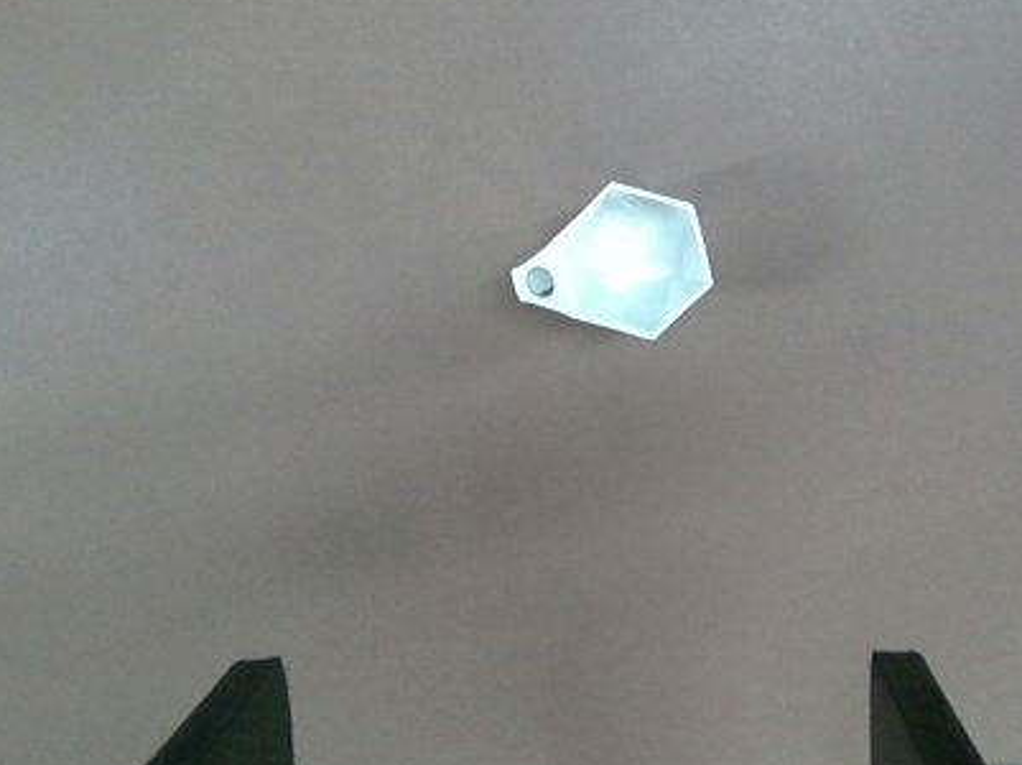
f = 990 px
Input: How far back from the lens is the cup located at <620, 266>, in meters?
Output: Its depth is about 0.615 m.
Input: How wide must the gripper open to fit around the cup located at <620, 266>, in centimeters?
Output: 10.3 cm
